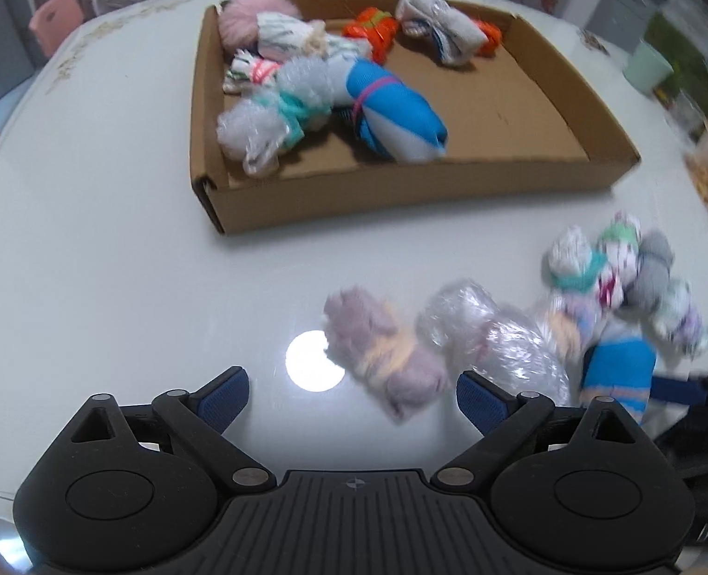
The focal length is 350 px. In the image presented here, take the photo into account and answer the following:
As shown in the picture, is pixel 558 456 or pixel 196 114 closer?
pixel 558 456

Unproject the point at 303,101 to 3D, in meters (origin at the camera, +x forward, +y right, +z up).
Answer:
(0.178, -0.030, 0.108)

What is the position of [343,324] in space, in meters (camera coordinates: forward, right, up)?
(0.168, -0.005, -0.018)

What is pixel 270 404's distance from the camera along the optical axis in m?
0.163

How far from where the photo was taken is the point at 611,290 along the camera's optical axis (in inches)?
6.50

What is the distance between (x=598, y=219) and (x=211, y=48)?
1.085ft

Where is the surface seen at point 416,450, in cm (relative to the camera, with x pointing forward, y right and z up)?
(16.2, 3.2, -8.4)

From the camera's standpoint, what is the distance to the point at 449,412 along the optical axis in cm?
17.1

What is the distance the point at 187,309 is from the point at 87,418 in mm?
112

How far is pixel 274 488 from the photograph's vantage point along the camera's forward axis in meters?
0.060

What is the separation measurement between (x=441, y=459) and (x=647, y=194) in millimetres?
346

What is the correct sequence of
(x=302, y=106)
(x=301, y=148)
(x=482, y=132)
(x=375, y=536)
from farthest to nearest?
(x=482, y=132)
(x=301, y=148)
(x=302, y=106)
(x=375, y=536)

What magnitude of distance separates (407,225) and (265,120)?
105mm

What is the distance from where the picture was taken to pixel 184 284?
0.181m

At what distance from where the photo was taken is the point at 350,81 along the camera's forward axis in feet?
0.590

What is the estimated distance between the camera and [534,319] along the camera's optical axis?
164 mm

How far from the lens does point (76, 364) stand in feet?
0.511

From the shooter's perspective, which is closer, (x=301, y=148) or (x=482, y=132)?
(x=301, y=148)

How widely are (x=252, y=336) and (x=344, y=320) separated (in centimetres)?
5.0

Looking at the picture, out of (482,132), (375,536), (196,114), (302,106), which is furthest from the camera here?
(482,132)

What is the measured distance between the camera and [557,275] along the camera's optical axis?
18.5cm

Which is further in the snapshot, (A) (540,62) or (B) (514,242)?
(A) (540,62)

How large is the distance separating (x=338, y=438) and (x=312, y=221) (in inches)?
4.84
